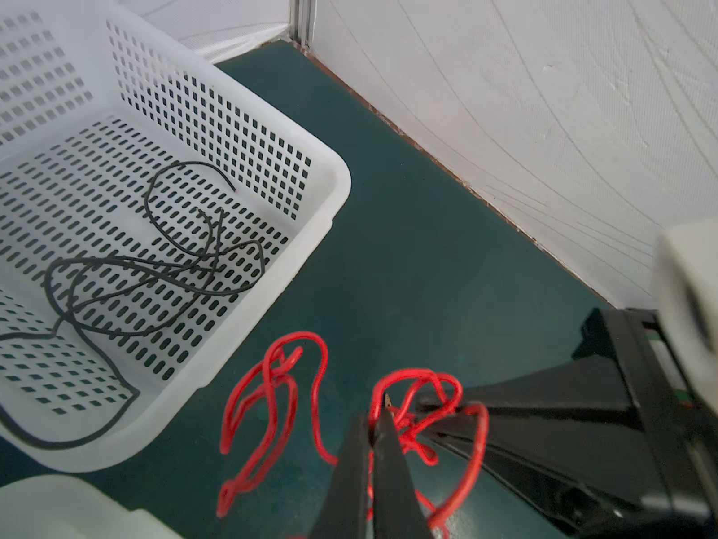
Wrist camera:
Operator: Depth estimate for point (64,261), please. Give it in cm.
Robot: ~27.5 centimeters.
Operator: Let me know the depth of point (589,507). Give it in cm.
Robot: ~10.0 centimeters.
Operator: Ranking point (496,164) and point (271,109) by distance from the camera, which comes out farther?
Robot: Point (496,164).
